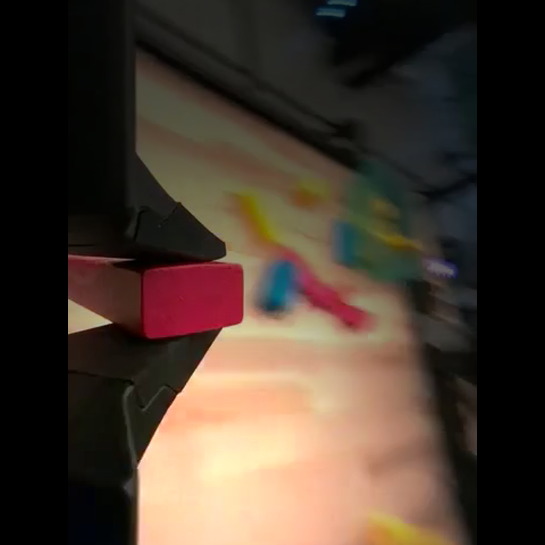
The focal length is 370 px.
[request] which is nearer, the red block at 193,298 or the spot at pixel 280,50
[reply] The red block at 193,298
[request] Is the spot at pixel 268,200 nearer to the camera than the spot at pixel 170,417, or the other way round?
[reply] The spot at pixel 170,417
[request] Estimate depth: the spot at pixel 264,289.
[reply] 41.8 centimeters
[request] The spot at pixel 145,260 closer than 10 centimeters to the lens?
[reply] Yes
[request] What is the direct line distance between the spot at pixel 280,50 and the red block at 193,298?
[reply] 287.7 centimeters
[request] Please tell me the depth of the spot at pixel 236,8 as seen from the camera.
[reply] 225.9 centimeters
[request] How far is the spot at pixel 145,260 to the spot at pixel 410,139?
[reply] 422.9 centimeters
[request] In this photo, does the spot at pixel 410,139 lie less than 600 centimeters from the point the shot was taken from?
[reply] Yes
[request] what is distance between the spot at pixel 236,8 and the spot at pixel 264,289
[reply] 252.7 centimeters
